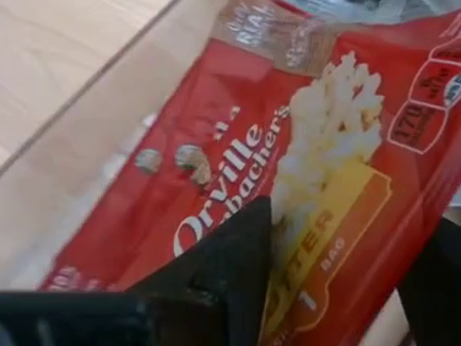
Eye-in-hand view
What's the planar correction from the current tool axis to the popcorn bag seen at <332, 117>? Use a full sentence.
To line the gripper up with the popcorn bag seen at <332, 117> in its own frame, it should move 0.002 m right and 0.024 m up.
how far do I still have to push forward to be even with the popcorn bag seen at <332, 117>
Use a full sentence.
In the gripper's forward direction, the gap from the tips to the popcorn bag seen at <332, 117> measures 0.007 m.
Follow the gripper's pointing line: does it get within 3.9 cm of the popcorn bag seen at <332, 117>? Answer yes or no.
Yes.
